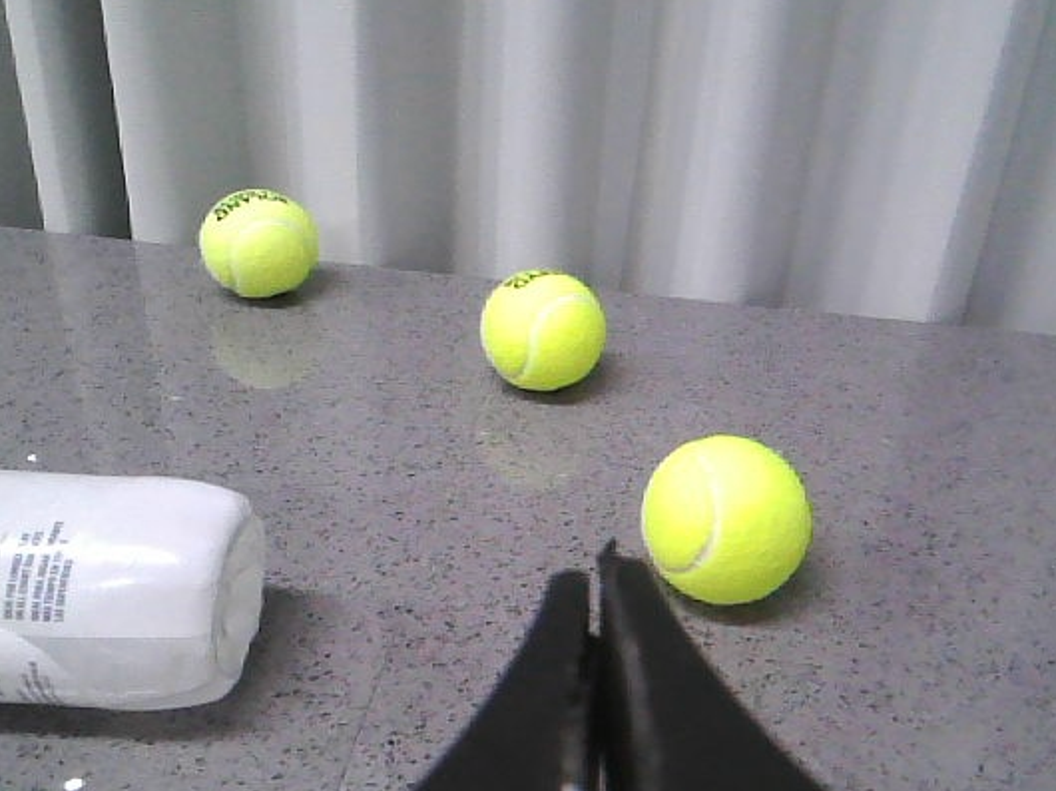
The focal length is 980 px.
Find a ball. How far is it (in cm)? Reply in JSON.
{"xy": [724, 503], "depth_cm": 37.0}
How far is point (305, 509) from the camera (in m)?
0.43
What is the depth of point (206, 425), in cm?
48.8
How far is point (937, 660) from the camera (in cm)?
38.4
